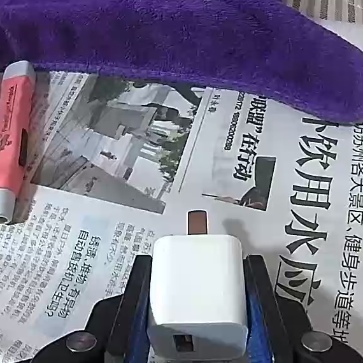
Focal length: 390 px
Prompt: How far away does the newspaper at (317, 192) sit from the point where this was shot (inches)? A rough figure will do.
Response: Looks like 5 inches.

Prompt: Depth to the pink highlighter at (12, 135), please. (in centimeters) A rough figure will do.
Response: Somewhere near 15 centimeters.

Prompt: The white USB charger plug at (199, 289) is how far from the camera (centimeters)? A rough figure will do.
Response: I'd say 10 centimeters.

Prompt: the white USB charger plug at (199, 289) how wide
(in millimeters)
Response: Best guess: 25 millimeters.

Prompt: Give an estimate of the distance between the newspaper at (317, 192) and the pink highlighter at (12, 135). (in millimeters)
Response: It's about 126 millimeters.

